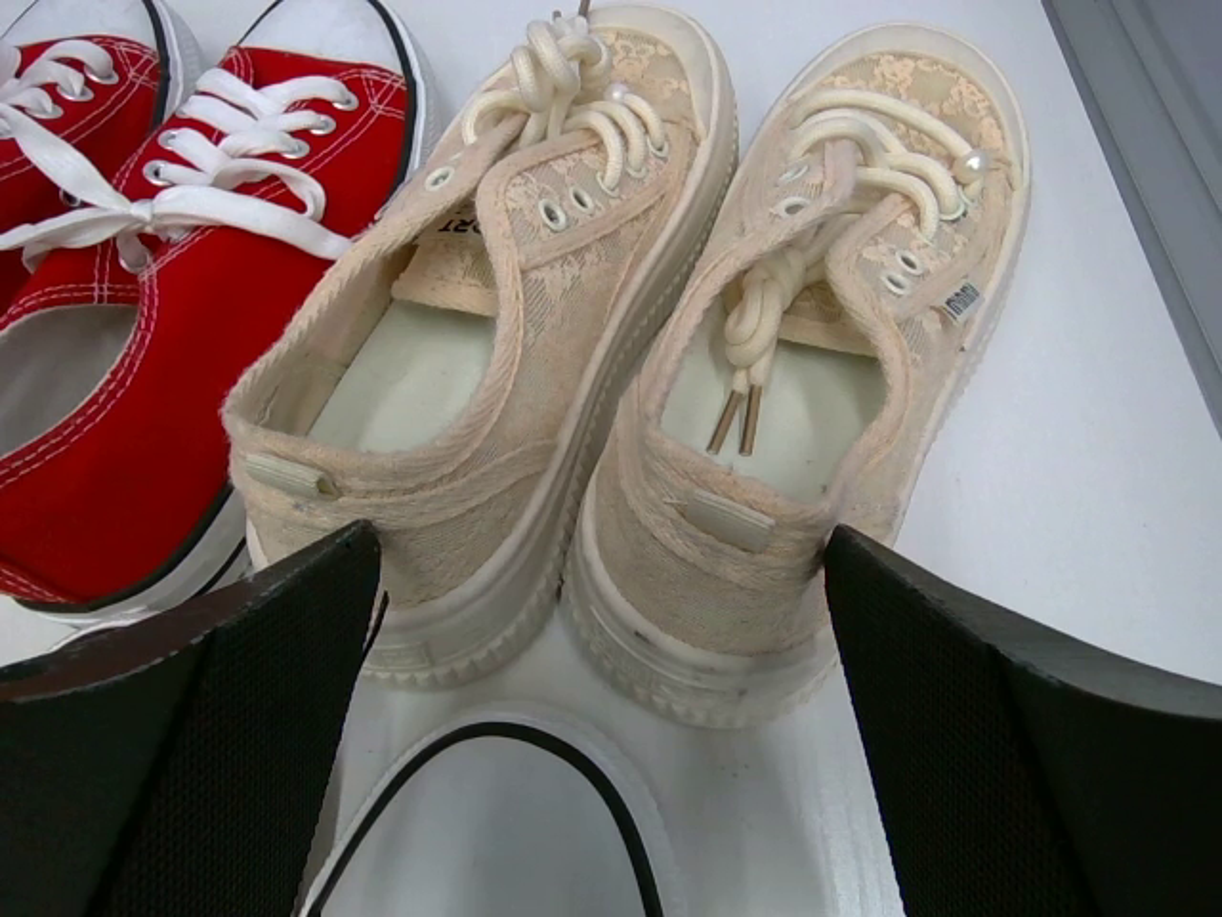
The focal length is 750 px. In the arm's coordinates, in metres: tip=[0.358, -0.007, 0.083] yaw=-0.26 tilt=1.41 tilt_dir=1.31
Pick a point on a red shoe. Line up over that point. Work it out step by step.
Red shoe: pixel (184, 272)
Spot straight below the gripper: (603, 588)
Offset right in the picture ≈ -0.110 m
Offset up in the picture ≈ 0.079 m
Picture right, in the arm's axes = (cos(yaw), sin(yaw)) = (cos(-0.26), sin(-0.26)) = (0.966, -0.257)
Picture up, in the arm's axes = (-sin(yaw), cos(yaw)) = (0.257, 0.966)
Move = offset right · picture right + offset up · picture up = -0.110 · (0.966, -0.257) + 0.079 · (0.257, 0.966) = (-0.086, 0.105) m
Goal = tip + move = (0.358, -0.007) + (-0.086, 0.105) = (0.272, 0.098) m
Length of the move = √((-0.086)² + 0.105²) = 0.136 m
Already lined up (within 0.02 m)? 0.136 ≥ 0.02, so no
